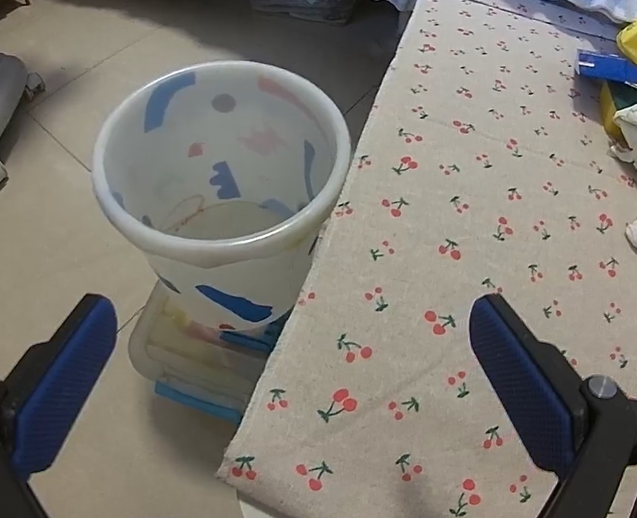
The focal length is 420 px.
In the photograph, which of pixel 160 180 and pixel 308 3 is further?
pixel 308 3

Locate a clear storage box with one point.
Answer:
(197, 359)

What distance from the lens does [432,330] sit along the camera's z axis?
20.9 centimetres

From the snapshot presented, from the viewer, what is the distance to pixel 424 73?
0.323m

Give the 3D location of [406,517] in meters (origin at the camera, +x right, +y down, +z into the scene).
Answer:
(0.039, 0.115, 0.158)

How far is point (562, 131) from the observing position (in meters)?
0.294

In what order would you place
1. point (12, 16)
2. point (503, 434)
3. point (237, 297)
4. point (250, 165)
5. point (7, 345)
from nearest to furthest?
point (503, 434), point (237, 297), point (250, 165), point (7, 345), point (12, 16)

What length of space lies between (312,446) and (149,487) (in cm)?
36.2

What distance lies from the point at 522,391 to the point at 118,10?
1323 millimetres

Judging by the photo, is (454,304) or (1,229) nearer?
(454,304)

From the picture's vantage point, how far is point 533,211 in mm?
251

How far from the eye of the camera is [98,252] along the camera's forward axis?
0.575 meters

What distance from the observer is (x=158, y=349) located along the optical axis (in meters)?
0.387

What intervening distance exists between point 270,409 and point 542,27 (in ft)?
1.580

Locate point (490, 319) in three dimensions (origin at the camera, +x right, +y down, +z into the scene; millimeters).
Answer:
(44, 17, 102)

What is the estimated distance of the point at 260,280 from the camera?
0.948 ft

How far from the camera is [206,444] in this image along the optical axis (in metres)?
0.452

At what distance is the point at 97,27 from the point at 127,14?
0.319ft
